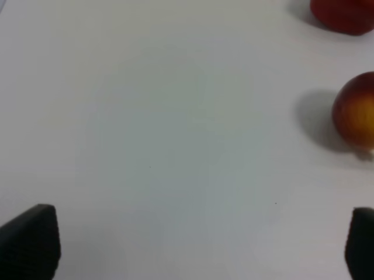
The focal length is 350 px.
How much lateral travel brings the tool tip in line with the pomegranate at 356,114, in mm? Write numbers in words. right by one hundred sixty-three millimetres
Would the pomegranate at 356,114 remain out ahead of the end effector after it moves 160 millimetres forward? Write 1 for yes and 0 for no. 1
